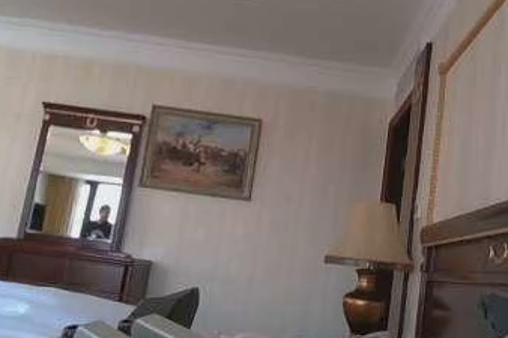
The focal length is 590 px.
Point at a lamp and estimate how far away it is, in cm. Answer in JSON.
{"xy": [370, 244], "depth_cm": 283.1}
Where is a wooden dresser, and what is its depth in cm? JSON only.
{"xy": [110, 274], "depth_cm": 368.0}
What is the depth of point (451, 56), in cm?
267.8
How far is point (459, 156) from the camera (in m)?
2.369
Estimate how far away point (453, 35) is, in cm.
281.0
